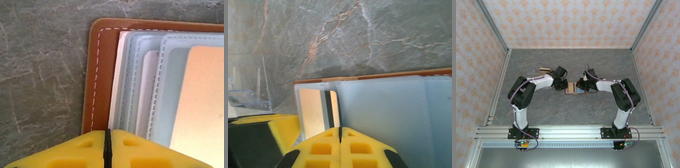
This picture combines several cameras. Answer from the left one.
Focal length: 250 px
Input: am I lined up on the card near [222, 99] to within 2.8 centimetres
Return a boolean.
Output: False
Input: Tell me the along-axis distance from the gripper's tips to the card near [222, 99]. (Unit: cm) Roughly is fine. Just the number.
Output: 1
